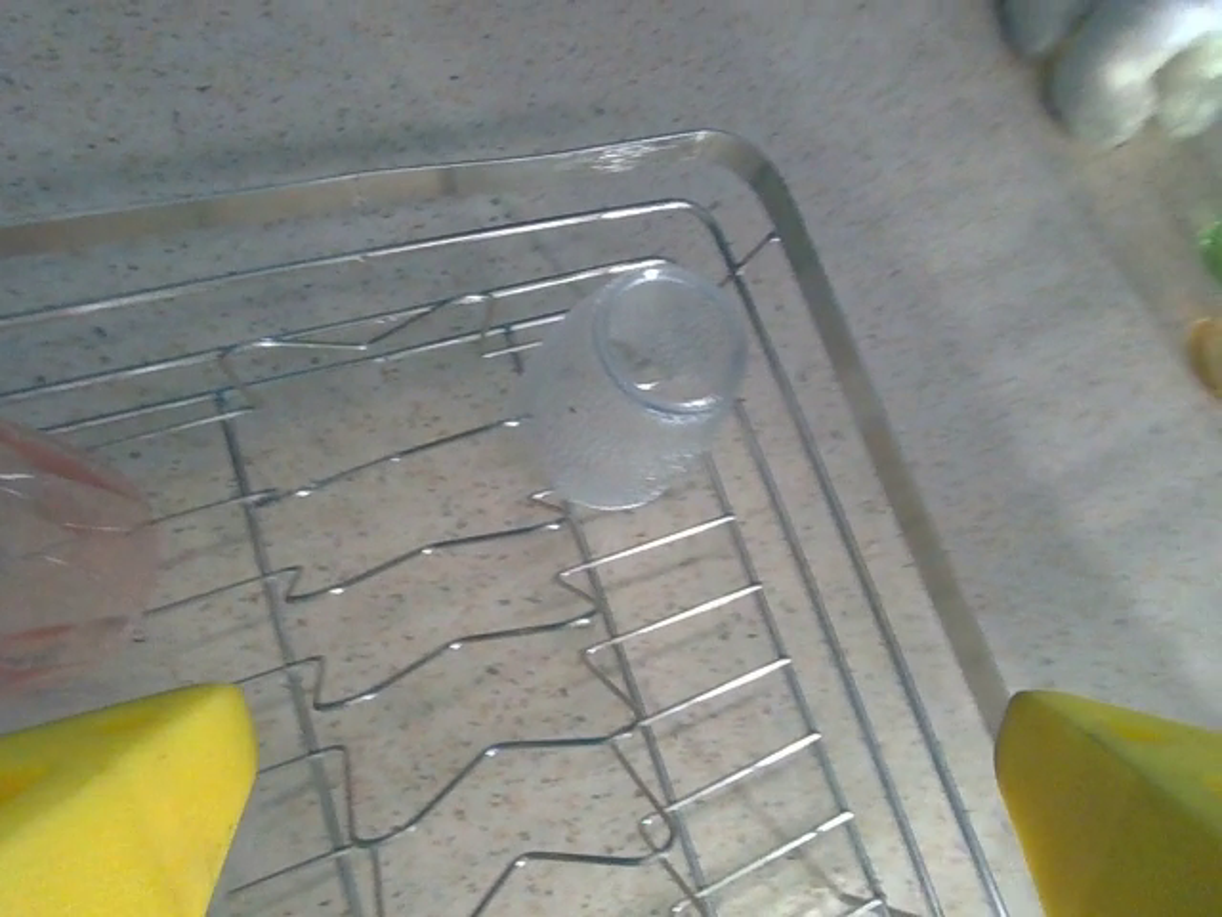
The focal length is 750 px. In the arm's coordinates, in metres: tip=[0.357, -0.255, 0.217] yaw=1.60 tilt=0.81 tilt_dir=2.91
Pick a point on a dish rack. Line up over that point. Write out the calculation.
Dish rack: pixel (531, 705)
Where the gripper would land: (484, 705)
Gap right in the picture ≈ 0.018 m
Gap up in the picture ≈ -0.001 m
Picture right, in the arm's axes = (cos(yaw), sin(yaw)) = (cos(1.60), sin(1.60)) = (-0.029, 1.000)
Picture up, in the arm's axes = (-sin(yaw), cos(yaw)) = (-1.000, -0.029)
Move = gap right × picture right + gap up × picture up = 0.018 × (-0.029, 1.000) + (-0.001) × (-1.000, -0.029) = (0.000, 0.018) m
Target = tip + move = (0.357, -0.255) + (0.000, 0.018) = (0.357, -0.237) m
Length of the move = √(0.000² + 0.018²) = 0.018 m
Lined up before the move (within 0.02 m)? 0.018 < 0.02, so yes
